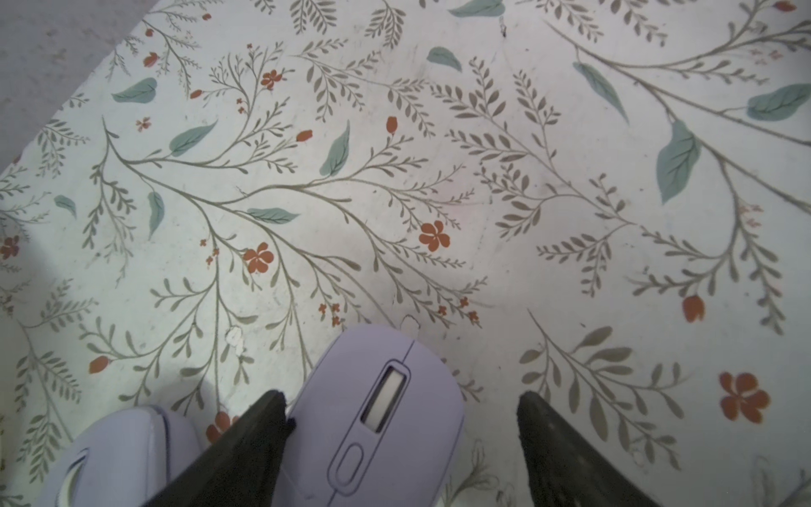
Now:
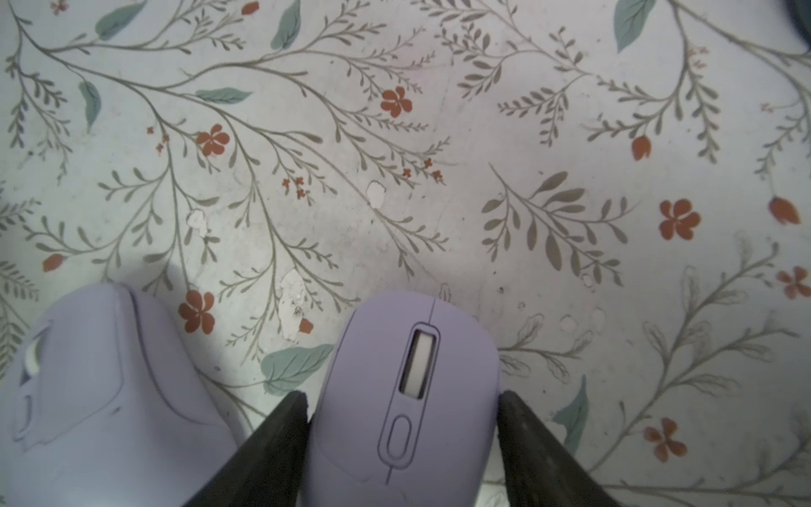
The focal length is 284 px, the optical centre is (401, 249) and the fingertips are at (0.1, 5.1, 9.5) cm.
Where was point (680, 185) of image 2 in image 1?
[741, 356]
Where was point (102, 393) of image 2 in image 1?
out of view
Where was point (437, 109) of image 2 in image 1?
[475, 246]
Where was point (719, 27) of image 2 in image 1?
[772, 185]
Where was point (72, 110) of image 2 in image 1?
[139, 217]
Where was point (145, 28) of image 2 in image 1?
[211, 148]
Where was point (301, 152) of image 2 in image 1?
[340, 278]
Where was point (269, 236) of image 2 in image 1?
[301, 362]
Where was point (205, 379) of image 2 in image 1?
out of view
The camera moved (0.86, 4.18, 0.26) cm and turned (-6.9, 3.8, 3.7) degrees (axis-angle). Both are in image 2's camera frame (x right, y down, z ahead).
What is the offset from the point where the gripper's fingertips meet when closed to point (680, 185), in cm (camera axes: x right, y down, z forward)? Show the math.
Same point in image 1: (741, 356)
Lens distortion: small, but non-square pixels can throw off triangulation
Depth ≈ 12.0 cm
Right of the camera ≈ 11.8 cm
Down from the camera ≈ -2.5 cm
Offset = (right, down, depth) - fingertips = (11.8, -2.5, 12.0) - (0.1, 5.1, 9.5) = (11.7, -7.6, 2.5) cm
If I closed now, would that point be between the fingertips? no
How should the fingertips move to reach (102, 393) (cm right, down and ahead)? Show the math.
Same point in image 1: out of view, so can't triangulate
Depth ≈ 9.4 cm
Right of the camera ≈ -10.0 cm
Down from the camera ≈ 4.5 cm
Offset = (right, down, depth) - fingertips = (-10.0, 4.5, 9.4) - (0.1, 5.1, 9.5) = (-10.1, -0.6, -0.1) cm
If I closed now, would that point be between the fingertips? no
